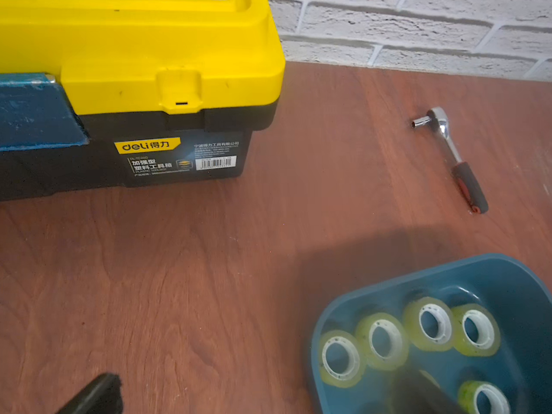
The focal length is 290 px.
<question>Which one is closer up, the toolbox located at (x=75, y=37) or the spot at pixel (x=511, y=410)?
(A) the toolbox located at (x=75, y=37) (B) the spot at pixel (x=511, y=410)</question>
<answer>A</answer>
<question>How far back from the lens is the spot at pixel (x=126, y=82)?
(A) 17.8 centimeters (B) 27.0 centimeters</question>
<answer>A</answer>
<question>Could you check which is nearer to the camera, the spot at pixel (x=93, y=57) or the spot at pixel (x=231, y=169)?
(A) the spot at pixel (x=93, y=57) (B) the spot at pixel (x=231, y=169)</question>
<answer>A</answer>
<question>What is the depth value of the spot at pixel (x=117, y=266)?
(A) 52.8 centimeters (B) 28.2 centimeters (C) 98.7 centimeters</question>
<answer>B</answer>
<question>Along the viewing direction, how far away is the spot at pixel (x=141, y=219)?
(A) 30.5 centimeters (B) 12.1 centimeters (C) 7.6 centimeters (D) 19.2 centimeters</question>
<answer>A</answer>
